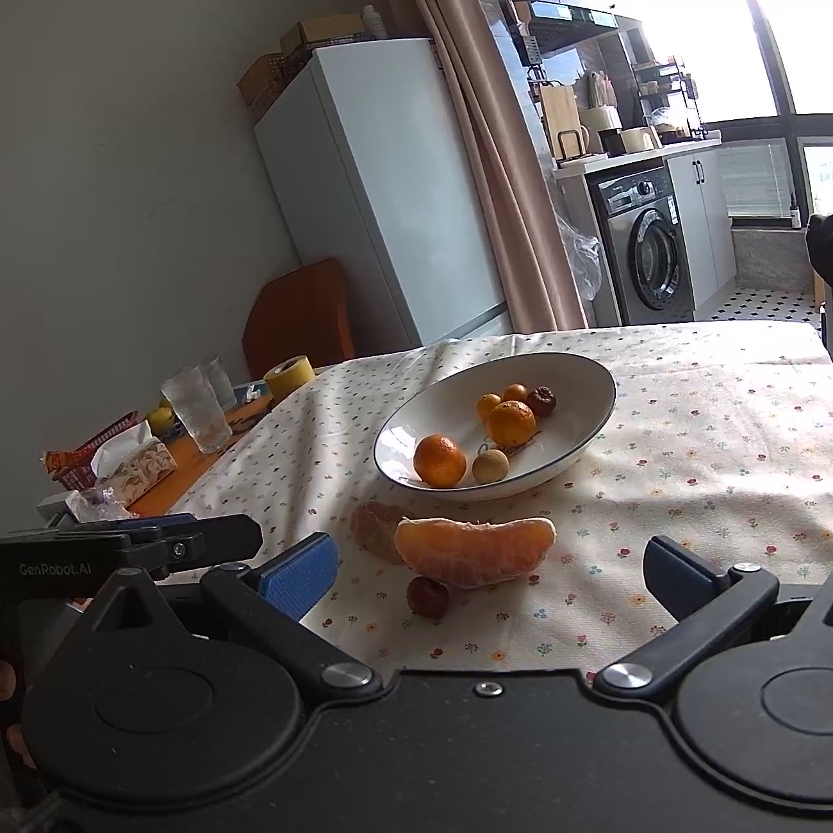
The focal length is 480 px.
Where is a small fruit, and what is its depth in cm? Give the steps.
Pixel: (427, 596)
Endpoints: (406, 591), (449, 605)
Apparent size = sqrt((449 - 406)**2 + (605 - 591)**2) = 45 px
Real size ~ 2.7 cm
Distance from the camera = focal length * real size / apparent size = 480 * 2.7 / 45 = 28.8 cm
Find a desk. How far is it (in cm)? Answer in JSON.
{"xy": [730, 448], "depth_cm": 31.3}
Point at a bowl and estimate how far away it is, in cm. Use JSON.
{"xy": [576, 379], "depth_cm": 42.0}
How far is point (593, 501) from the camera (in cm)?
31.8
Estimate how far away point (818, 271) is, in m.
0.916
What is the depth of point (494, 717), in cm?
5.0
